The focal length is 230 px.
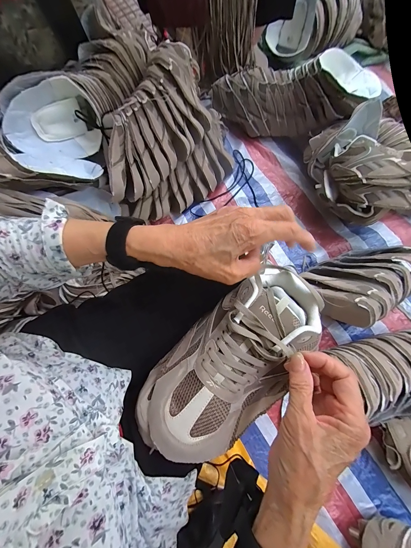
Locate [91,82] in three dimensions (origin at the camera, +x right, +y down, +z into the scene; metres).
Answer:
(-0.319, -0.535, 0.634)

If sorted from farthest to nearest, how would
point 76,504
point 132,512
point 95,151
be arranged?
point 95,151, point 132,512, point 76,504

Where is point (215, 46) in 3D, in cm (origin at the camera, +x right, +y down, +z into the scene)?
(3.9, -87.1, 86.7)

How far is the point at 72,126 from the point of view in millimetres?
675

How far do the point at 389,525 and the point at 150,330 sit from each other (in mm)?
811

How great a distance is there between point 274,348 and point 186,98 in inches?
29.71

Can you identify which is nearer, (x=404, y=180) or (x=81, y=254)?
(x=81, y=254)

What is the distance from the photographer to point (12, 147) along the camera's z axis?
58.4 centimetres

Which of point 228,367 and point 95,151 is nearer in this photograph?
point 228,367

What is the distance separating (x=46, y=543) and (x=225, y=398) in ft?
0.584

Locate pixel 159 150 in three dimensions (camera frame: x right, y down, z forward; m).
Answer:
(-0.133, -0.353, 0.646)

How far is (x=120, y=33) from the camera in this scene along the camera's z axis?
655 mm

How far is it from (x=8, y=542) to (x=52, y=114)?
2.739 feet

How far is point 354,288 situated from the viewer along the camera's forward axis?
24.71 inches

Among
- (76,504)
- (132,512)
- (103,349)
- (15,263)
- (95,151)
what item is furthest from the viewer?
(95,151)

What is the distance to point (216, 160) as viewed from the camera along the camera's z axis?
2.684 feet

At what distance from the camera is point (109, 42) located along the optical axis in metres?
0.640

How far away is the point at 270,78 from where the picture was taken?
83.3 centimetres

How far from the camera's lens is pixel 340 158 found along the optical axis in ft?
2.123

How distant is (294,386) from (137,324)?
0.262m

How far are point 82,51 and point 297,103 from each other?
71.4 cm

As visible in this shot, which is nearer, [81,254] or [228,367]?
[81,254]

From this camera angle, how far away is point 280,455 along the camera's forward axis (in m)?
0.201
